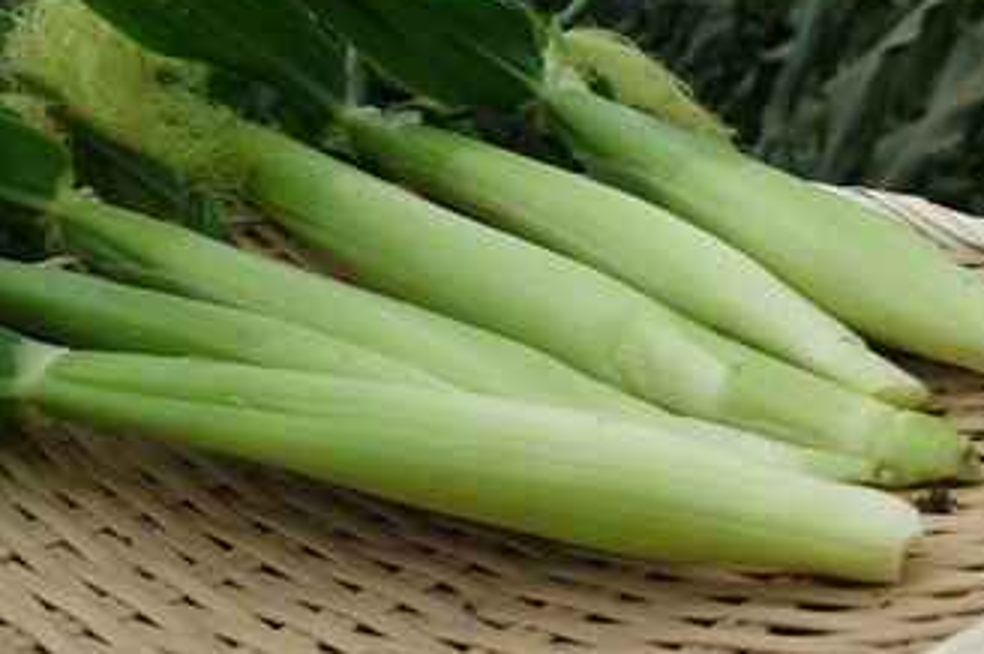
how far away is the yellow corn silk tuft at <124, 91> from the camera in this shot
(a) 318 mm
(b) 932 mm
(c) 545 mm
c
